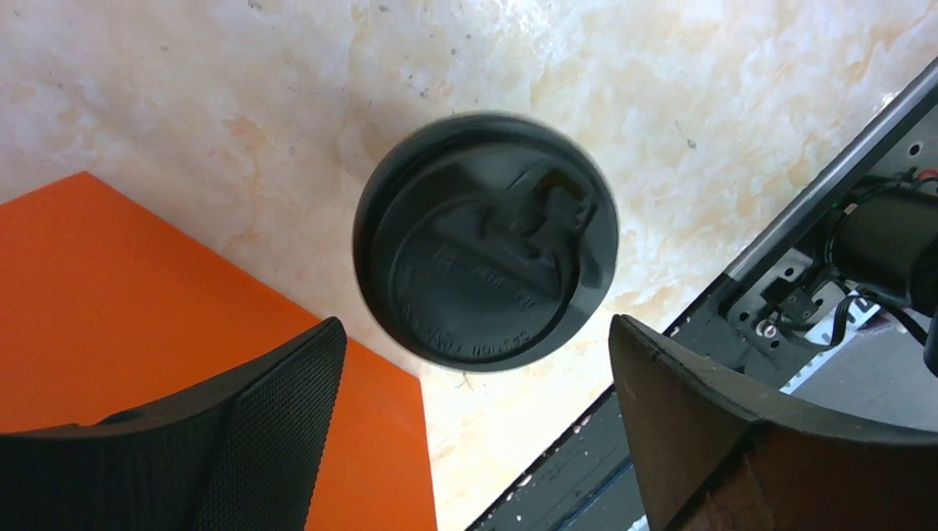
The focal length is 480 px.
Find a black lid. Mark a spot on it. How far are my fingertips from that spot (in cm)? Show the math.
Where the fingertips would meet: at (476, 327), depth: about 14.9 cm
Black lid: at (487, 227), depth: about 13.8 cm
Forward = object depth - fingertip depth = 13.8 - 14.9 = -1.1 cm
Right of the fingertips: about 0.3 cm
Down from the fingertips: about -3.0 cm
Straight-line distance = sqrt(forward^2 + right^2 + down^2) = sqrt((-1.1)^2 + 0.3^2 + (-3.0)^2) = 3.2 cm
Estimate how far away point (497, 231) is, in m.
0.14
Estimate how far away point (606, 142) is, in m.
0.27
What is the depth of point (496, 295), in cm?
15.2
